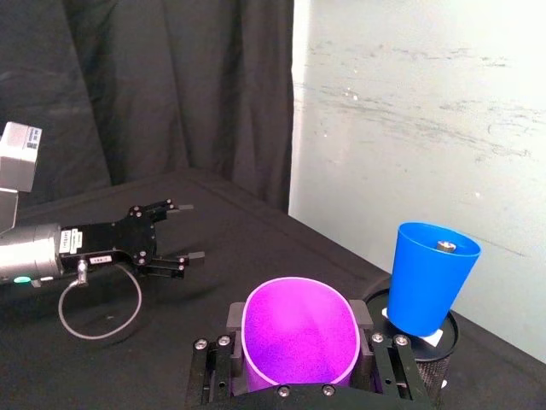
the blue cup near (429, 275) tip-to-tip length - 0.094 metres
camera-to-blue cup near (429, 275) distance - 0.254 metres
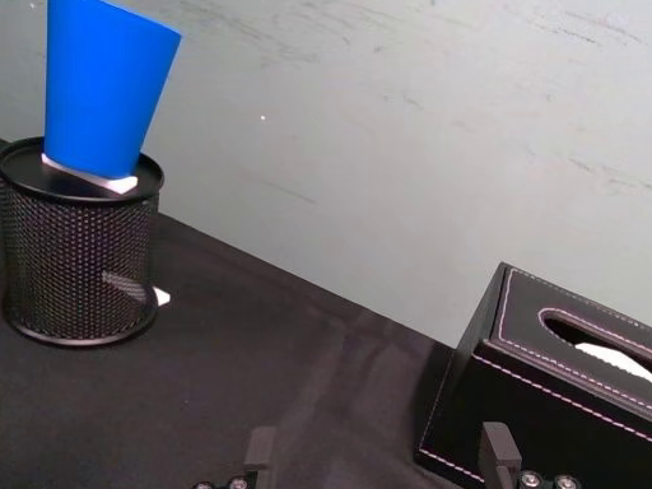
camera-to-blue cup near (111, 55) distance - 0.234 metres
